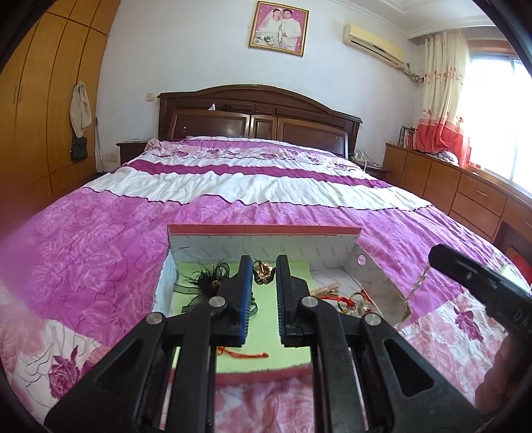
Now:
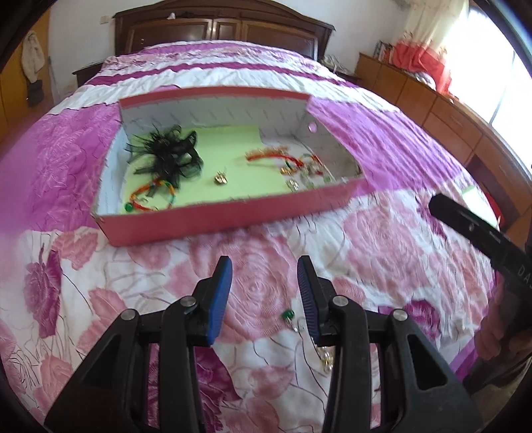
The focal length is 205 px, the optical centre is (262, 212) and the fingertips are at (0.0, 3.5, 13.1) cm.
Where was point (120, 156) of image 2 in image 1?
[167, 288]
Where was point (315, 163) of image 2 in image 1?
[364, 302]
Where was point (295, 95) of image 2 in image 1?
[346, 230]
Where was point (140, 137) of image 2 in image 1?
[189, 274]
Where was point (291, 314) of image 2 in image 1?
out of view
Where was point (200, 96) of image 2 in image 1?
[254, 234]
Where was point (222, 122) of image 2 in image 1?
[273, 258]
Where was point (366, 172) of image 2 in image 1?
[410, 299]
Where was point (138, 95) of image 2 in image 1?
[189, 224]
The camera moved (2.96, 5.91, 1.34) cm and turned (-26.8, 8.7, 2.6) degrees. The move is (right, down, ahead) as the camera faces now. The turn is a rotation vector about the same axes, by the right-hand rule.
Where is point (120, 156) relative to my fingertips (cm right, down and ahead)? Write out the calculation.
In image 1: (167, 288)
Lens distortion: too large to triangulate
Depth by eye: about 19.9 cm
Right of the camera: about -17.4 cm
Down from the camera: about -6.9 cm
Offset = (right, down, depth) - fingertips = (-17.4, -6.9, 19.9) - (0.0, 3.5, 13.1) = (-17.4, -10.4, 6.8) cm
Between the fingers? no
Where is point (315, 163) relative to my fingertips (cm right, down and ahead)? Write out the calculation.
In image 1: (364, 302)
Lens distortion: too large to triangulate
Depth by eye: about 26.6 cm
Right of the camera: about 7.1 cm
Down from the camera: about -6.7 cm
Offset = (right, down, depth) - fingertips = (7.1, -6.7, 26.6) - (0.0, 3.5, 13.1) = (7.1, -10.2, 13.5) cm
Between the fingers? no
